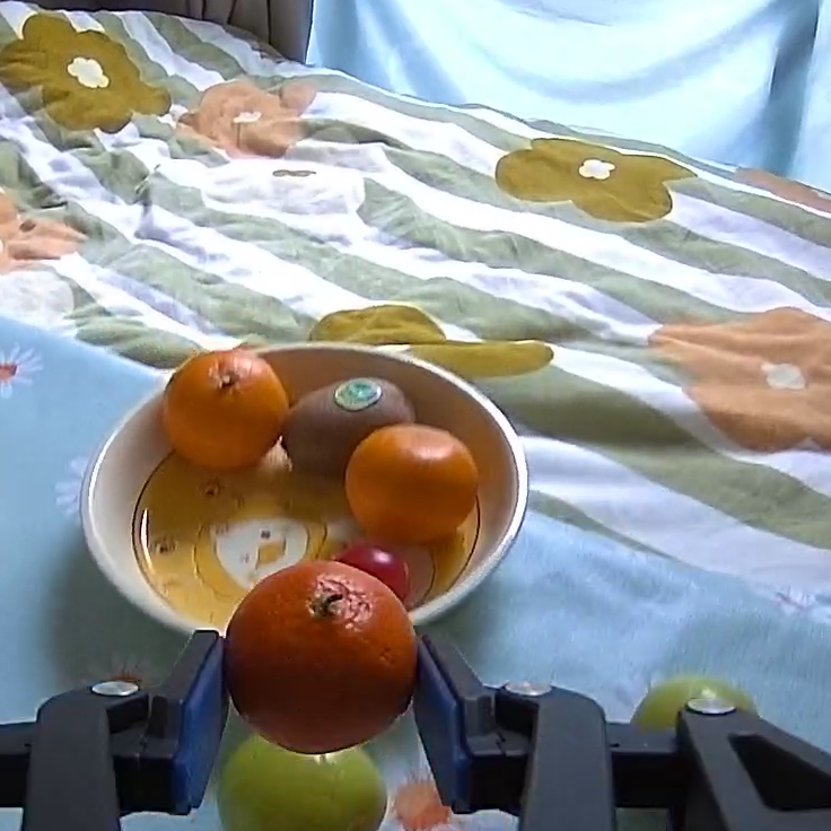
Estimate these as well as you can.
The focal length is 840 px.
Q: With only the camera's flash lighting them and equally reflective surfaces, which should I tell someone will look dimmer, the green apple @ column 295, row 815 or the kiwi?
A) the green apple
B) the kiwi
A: B
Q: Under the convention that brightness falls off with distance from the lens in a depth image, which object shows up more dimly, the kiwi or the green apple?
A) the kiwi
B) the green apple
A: A
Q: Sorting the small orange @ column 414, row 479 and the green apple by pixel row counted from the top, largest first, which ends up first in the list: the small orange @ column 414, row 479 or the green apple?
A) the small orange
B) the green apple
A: B
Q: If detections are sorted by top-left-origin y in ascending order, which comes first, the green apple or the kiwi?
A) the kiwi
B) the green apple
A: A
